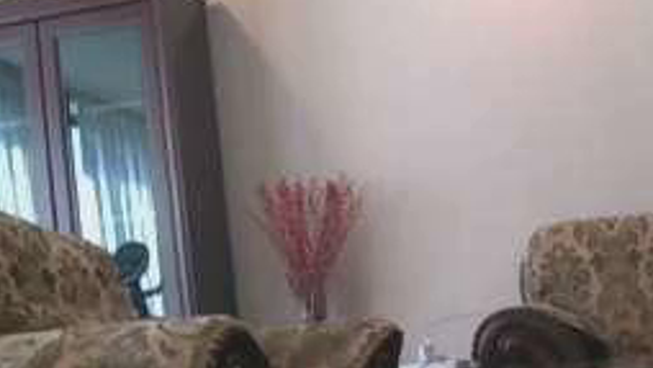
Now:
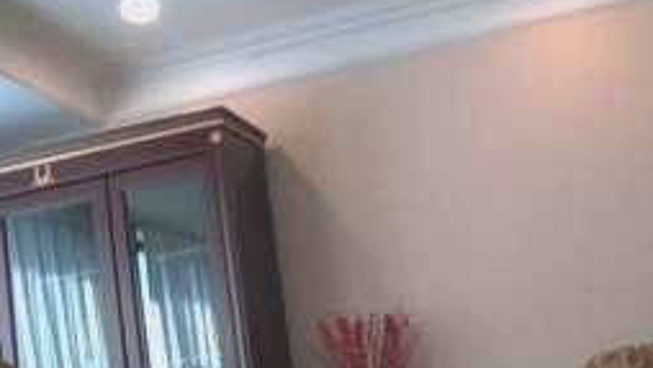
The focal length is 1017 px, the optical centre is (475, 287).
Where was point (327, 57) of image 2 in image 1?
out of view
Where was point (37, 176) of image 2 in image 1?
out of view
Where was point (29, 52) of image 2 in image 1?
out of view
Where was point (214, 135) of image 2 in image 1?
out of view
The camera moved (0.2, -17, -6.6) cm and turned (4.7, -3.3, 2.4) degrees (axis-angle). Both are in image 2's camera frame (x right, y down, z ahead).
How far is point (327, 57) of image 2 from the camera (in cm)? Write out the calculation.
Same point in image 1: out of view, so can't triangulate
Depth ≈ 414.1 cm
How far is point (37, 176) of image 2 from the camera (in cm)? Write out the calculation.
Same point in image 1: out of view, so can't triangulate
Depth ≈ 382.6 cm
